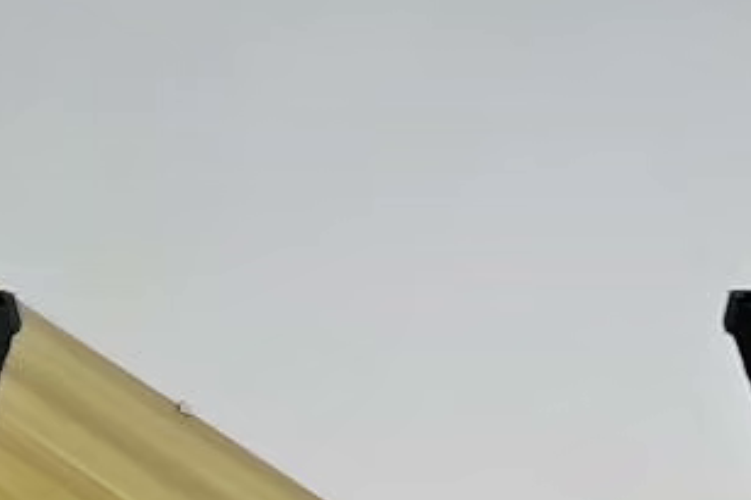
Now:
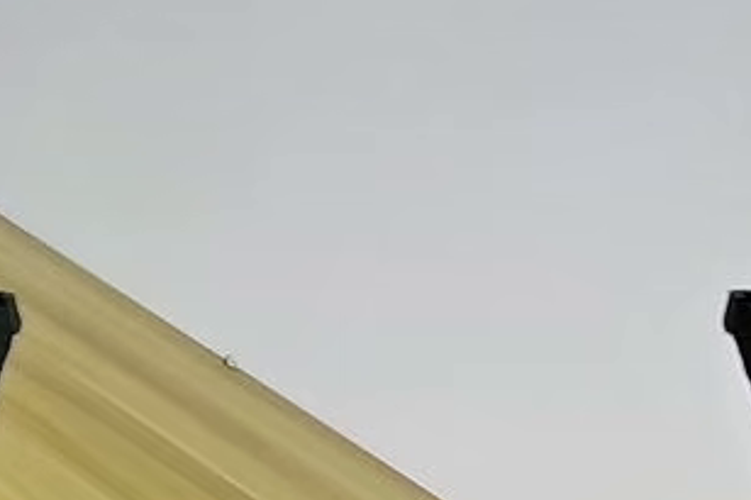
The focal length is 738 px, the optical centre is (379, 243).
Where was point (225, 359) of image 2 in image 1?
[179, 406]
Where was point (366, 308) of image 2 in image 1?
[323, 354]
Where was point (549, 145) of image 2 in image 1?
[503, 194]
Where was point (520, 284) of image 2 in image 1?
[475, 330]
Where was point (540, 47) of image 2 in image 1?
[493, 99]
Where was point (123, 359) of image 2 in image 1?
[72, 409]
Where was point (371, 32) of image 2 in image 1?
[329, 82]
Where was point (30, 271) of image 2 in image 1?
out of view
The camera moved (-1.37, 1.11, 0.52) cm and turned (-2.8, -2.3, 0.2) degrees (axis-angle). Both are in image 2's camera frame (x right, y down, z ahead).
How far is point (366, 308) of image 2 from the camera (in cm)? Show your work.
In image 1: (323, 354)
Lens distortion: small
Corrected for the turn = (323, 354) rotated by (2.8, 2.3, -0.2) degrees = (353, 317)
Shift in x = 353 − 366 = -13 px
Pixels from centre = 353 − 379 = -26 px
Depth = (focal length × move right − pixels from centre × move ahead) / shift = (738 × (-1.37) − (-26) × 0.52) / (-13) = (-1011.06 − (-13.52)) / (-13) = -997.54 / (-13) = 76.7 cm
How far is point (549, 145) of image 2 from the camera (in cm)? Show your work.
In image 1: (503, 194)
Lens distortion: small
Corrected for the turn = (503, 194) rotated by (2.8, 2.3, -0.2) degrees = (534, 157)
Shift in x = 534 − 549 = -15 px
Pixels from centre = 534 − 379 = 155 px
Depth = (focal length × move right − pixels from centre × move ahead) / shift = (738 × (-1.37) − 155 × 0.52) / (-15) = (-1011.06 − 80.6) / (-15) = -1091.66 / (-15) = 72.8 cm
